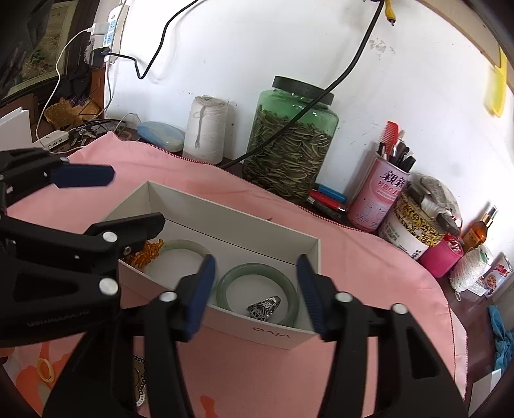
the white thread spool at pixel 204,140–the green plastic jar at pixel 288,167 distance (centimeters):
15
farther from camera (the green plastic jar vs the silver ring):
green plastic jar
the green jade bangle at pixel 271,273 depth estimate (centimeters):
18
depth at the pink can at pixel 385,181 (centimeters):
23
